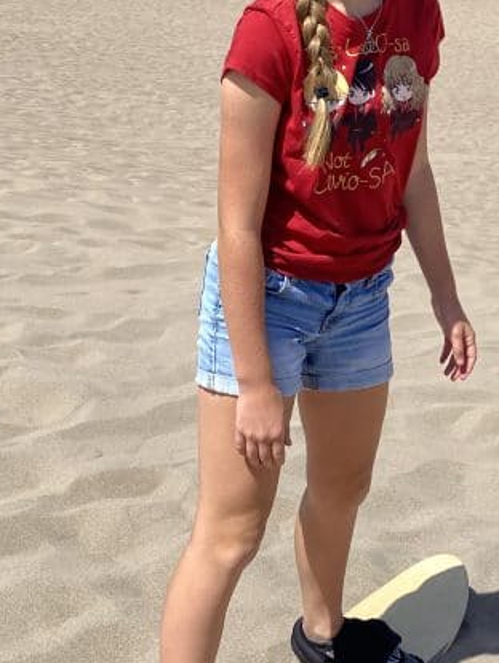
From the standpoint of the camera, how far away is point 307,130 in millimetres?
2306

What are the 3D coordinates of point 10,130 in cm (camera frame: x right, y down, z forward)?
(-180, -153, 967)

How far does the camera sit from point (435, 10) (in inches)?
97.2

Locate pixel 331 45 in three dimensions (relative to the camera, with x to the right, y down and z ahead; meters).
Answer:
(0.15, -0.53, 2.29)

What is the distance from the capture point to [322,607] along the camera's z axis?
3.05 meters

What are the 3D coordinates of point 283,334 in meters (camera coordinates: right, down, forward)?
(0.07, 0.01, 2.48)

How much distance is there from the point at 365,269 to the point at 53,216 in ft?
15.9

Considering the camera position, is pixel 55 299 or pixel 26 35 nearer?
pixel 55 299

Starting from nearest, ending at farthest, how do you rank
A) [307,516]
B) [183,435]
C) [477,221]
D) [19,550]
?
[307,516]
[19,550]
[183,435]
[477,221]

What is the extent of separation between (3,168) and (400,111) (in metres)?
6.19

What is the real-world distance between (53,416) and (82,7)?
12.3 metres

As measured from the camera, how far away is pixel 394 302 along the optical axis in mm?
6030

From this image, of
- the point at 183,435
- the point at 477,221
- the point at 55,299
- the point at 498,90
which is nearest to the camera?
the point at 183,435

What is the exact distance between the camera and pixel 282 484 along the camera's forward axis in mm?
4101

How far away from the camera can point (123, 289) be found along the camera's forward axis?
5823 millimetres

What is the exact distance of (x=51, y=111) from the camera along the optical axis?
418 inches

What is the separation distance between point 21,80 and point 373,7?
9773 mm

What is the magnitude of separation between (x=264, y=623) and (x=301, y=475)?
92cm

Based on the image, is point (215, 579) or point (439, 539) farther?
point (439, 539)

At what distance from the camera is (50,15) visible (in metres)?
15.1

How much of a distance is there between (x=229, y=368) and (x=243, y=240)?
27 centimetres

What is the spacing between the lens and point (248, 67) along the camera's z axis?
2211 millimetres

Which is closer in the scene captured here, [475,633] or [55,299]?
[475,633]
